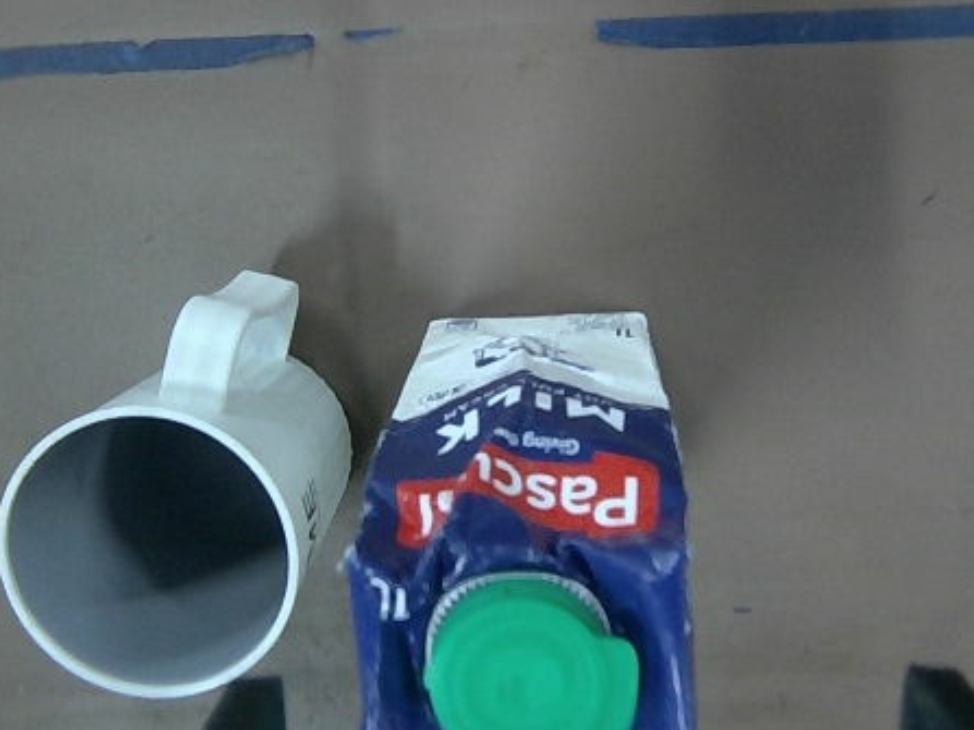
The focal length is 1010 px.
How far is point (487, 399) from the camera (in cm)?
22.8
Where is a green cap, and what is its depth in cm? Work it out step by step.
Position in the image: (530, 678)
Edge pixels: (425, 671), (637, 671)
Apparent size = 637 - 425 = 212 px
Real size ~ 3.5 cm
Distance = focal length * real size / apparent size = 1010 * 3.5 / 212 = 16.7 cm
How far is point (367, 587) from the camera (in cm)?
17.6
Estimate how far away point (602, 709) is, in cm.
16.8
